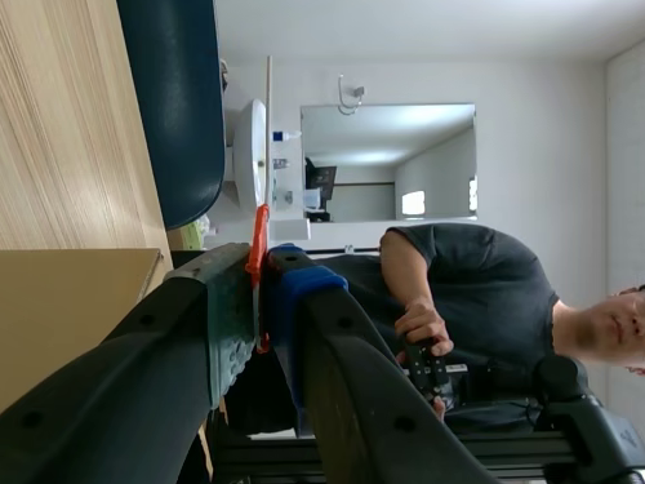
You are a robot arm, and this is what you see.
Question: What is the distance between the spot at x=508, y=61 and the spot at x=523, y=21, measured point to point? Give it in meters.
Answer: 0.46 meters

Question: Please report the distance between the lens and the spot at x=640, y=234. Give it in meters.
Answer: 2.45 meters

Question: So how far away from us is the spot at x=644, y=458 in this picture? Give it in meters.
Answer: 0.85 meters

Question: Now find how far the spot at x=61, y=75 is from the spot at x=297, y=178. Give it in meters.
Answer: 2.33 meters

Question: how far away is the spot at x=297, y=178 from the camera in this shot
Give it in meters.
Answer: 2.66 meters

